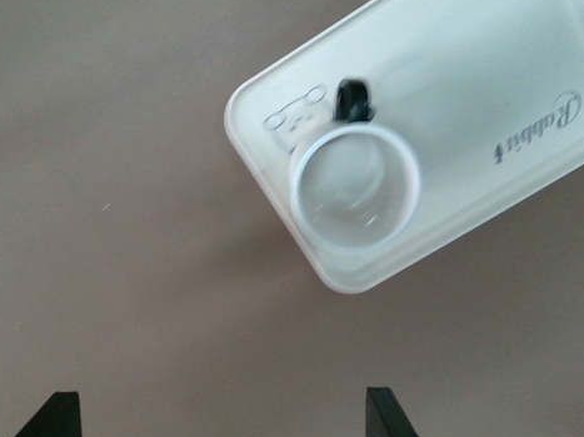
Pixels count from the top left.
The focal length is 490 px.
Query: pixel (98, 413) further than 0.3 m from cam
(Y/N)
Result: Y.
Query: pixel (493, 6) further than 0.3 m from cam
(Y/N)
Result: Y.
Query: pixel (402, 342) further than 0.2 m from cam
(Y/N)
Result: Y.
